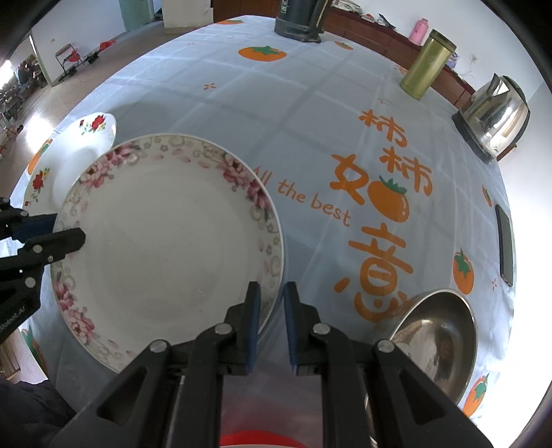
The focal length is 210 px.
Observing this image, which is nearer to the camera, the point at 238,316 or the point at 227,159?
the point at 238,316

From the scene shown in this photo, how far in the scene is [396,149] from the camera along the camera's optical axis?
0.748 ft

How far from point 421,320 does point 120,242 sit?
0.822 ft

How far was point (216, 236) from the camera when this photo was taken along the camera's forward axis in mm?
148

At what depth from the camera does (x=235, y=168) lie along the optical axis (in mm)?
136

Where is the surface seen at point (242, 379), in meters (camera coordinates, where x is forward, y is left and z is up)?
(0.133, 0.021, -0.109)

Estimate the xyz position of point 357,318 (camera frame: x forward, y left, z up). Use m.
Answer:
(0.155, -0.073, -0.069)

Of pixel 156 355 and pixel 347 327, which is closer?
pixel 156 355

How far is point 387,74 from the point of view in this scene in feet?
1.08

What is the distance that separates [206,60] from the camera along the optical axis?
26.4 centimetres

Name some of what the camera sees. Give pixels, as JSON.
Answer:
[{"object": "black phone", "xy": [505, 244]}, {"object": "green-gold flask", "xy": [428, 65]}, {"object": "steel bowl", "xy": [438, 344]}, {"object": "steel kettle", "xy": [493, 114]}]

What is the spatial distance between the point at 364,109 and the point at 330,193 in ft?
0.59

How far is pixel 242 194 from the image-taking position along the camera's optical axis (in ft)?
0.46

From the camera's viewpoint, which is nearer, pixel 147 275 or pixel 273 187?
pixel 147 275

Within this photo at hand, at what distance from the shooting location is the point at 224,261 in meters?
0.15

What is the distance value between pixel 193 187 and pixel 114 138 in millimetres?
120

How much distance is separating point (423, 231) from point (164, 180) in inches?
10.23

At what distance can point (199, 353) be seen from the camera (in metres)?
0.06
